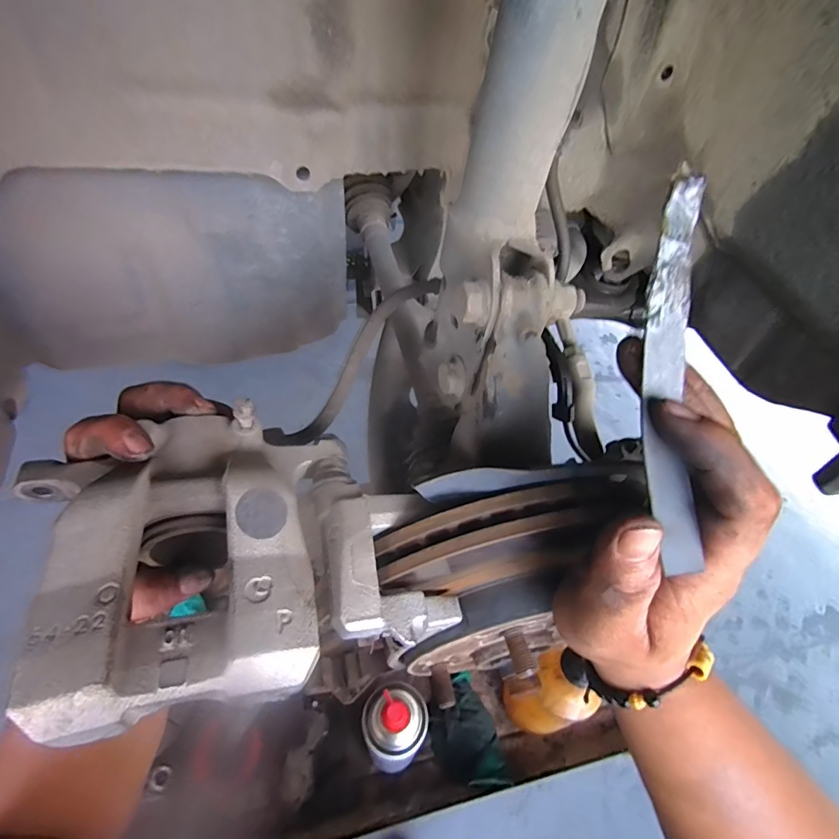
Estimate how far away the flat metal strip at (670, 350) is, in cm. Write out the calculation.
Endpoints: (673, 185), (673, 576)
Physical size ≈ 14.0 cm
Apparent size = 576 - 185 = 391 px
Focal length ≈ 450 px
Depth = focal length × physical size / apparent size = 450 × 14.0 / 391 = 16.1 cm
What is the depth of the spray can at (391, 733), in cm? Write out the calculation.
Endpoints: (394, 682), (394, 773)
Physical size ≈ 10.3 cm
Apparent size = 773 - 682 = 91 px
Depth = focal length × physical size / apparent size = 450 × 10.3 / 91 = 50.9 cm
